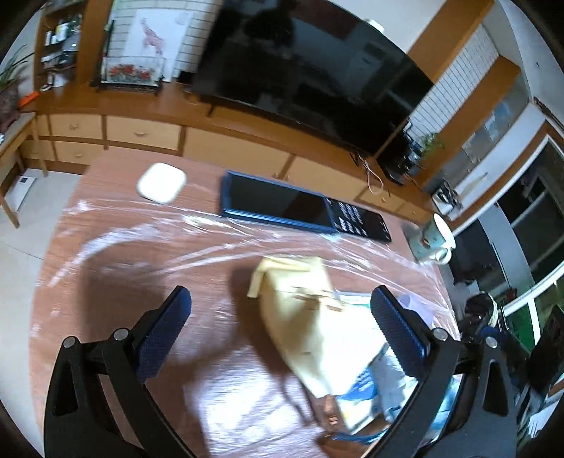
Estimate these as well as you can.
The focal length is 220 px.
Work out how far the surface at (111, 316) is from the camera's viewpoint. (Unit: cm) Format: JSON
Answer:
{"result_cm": 13.5}
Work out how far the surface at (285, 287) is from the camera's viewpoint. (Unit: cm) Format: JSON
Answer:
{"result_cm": 15.3}
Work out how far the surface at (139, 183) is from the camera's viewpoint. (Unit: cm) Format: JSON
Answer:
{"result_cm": 21.9}
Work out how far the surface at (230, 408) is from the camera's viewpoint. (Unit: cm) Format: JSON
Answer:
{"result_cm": 13.6}
